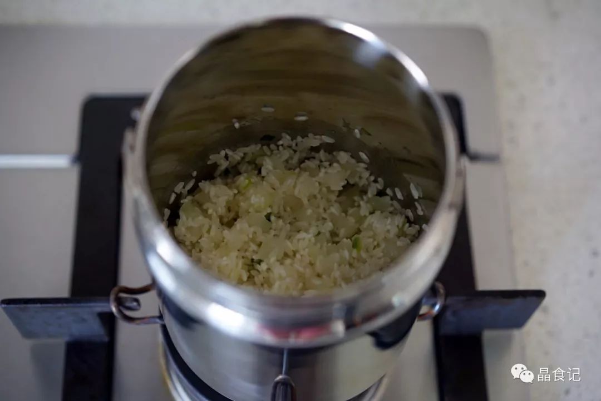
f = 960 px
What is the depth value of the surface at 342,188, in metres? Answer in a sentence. From the viewpoint of this photo, the surface at 342,188 is 0.487 metres away.
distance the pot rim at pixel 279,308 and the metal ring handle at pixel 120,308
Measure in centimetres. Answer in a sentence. A string stretched from the pot rim at pixel 279,308 to the metal ring handle at pixel 120,308 would measure 10.6 centimetres.
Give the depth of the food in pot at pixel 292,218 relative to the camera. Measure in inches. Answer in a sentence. The camera is separated from the food in pot at pixel 292,218 by 18.7 inches.
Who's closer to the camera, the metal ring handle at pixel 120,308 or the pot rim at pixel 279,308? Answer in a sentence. For the metal ring handle at pixel 120,308 versus the pot rim at pixel 279,308, closer to the camera is the pot rim.
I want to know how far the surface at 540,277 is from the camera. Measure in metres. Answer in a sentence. The distance between the lens and the surface at 540,277 is 0.508 metres.
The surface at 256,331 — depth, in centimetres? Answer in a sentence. The camera sees the surface at 256,331 at a depth of 34.9 centimetres.
